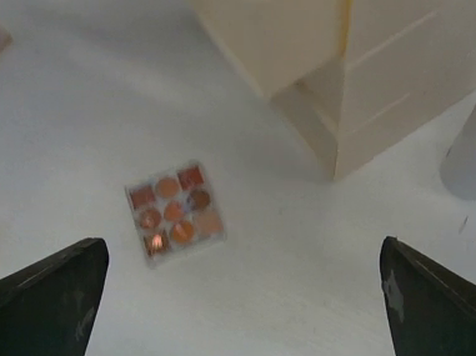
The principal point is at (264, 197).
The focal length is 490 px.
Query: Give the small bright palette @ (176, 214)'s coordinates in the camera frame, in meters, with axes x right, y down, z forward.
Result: (-0.070, 0.014, 0.394)
